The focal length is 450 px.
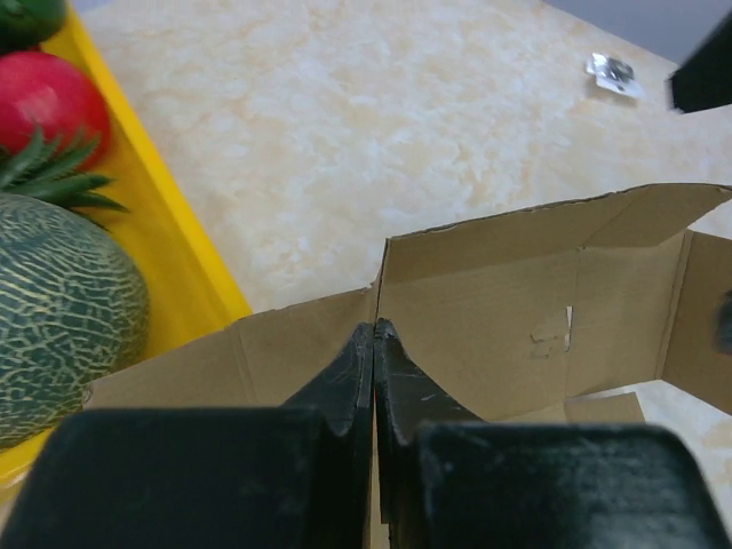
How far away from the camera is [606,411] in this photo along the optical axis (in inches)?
10.64

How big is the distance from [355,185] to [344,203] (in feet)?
0.066

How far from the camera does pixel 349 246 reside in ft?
1.089

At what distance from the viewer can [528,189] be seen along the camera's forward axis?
376mm

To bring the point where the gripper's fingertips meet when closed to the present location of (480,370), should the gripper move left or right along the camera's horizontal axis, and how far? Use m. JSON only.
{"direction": "right", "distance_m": 0.056}

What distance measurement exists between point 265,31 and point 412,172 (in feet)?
0.779

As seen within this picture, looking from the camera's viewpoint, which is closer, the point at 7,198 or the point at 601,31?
the point at 7,198

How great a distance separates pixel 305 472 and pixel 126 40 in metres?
0.527

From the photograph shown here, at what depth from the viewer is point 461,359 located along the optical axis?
8.80 inches

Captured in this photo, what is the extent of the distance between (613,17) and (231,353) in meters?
0.590

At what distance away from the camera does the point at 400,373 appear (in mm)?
97

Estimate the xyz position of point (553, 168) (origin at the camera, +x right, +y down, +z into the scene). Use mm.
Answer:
(159, -94, 391)

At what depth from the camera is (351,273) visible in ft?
1.049

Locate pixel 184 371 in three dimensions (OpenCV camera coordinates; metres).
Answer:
(-0.076, 0.039, 0.180)

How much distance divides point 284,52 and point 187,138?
147mm

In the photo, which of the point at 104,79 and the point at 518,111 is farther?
the point at 518,111

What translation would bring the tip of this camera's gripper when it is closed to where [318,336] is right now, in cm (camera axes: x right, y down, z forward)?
(-2.5, 0.8, 5.0)

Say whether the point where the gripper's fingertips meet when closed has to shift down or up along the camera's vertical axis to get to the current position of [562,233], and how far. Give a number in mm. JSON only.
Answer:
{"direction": "up", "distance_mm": 37}

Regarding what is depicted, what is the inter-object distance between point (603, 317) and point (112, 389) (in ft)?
0.776

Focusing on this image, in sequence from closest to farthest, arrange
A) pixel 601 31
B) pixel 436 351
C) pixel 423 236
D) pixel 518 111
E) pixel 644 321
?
pixel 423 236, pixel 436 351, pixel 644 321, pixel 518 111, pixel 601 31

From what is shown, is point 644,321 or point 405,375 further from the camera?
point 644,321

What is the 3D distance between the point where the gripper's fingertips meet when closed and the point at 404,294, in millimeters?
48

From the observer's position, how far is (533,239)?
18.9 cm

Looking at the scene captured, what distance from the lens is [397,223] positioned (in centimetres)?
34.6

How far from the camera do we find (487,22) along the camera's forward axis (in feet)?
1.654

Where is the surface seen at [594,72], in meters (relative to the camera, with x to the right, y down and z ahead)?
(0.234, -0.213, 0.465)

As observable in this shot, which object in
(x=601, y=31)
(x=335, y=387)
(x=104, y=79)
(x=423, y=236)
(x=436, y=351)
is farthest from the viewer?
(x=601, y=31)
